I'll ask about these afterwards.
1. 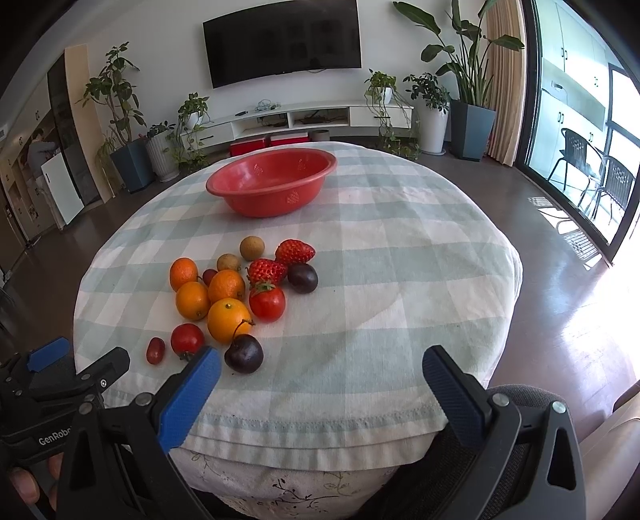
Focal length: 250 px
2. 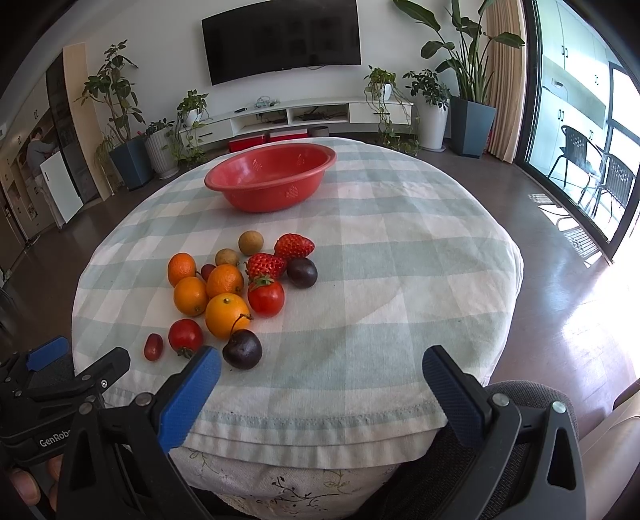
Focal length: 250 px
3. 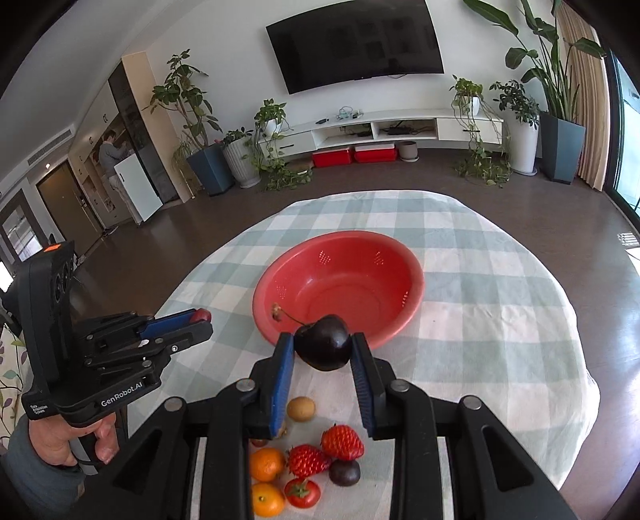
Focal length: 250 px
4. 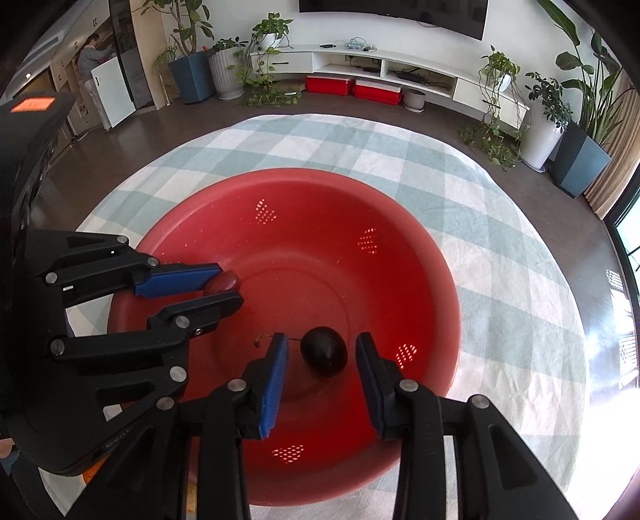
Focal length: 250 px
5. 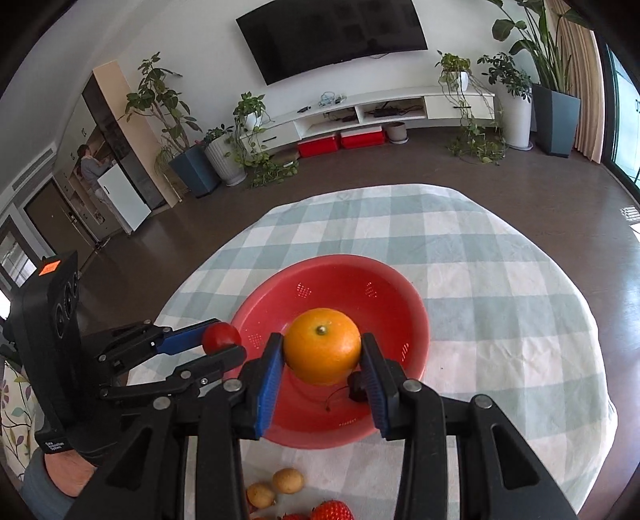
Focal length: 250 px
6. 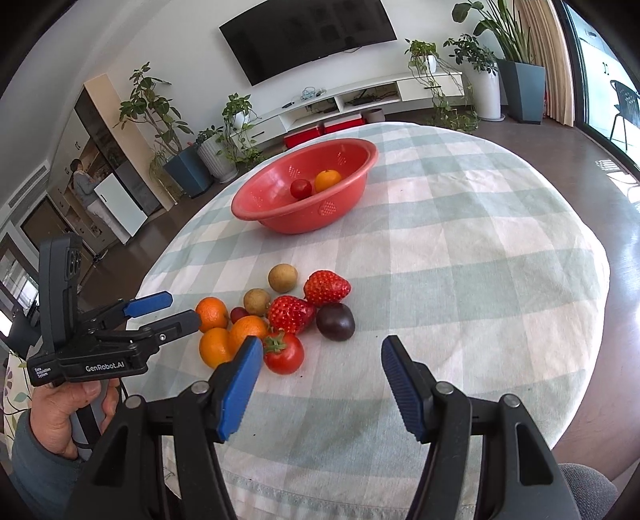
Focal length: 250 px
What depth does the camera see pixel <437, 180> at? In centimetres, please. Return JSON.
{"answer_cm": 26.8}
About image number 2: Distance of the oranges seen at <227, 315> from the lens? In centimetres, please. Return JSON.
{"answer_cm": 17.8}
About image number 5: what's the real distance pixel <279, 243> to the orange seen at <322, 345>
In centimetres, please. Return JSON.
{"answer_cm": 33.6}
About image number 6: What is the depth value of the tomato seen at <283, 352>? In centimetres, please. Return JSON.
{"answer_cm": 16.3}
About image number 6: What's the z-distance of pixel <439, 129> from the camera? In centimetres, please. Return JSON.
{"answer_cm": 37.0}
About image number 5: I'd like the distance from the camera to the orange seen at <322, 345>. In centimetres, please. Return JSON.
{"answer_cm": 10.1}
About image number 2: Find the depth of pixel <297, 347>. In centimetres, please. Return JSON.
{"answer_cm": 18.8}
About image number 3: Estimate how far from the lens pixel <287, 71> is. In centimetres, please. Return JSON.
{"answer_cm": 156.2}
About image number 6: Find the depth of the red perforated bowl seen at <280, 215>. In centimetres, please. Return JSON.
{"answer_cm": 22.7}
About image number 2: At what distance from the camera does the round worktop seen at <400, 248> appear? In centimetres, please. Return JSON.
{"answer_cm": 25.9}
